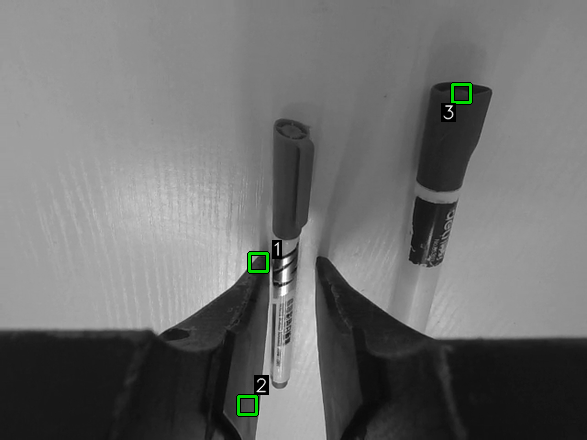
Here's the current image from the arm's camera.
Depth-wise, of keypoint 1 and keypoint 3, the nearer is keypoint 3.
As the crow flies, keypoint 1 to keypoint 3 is nine centimetres.
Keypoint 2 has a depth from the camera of seven centimetres.
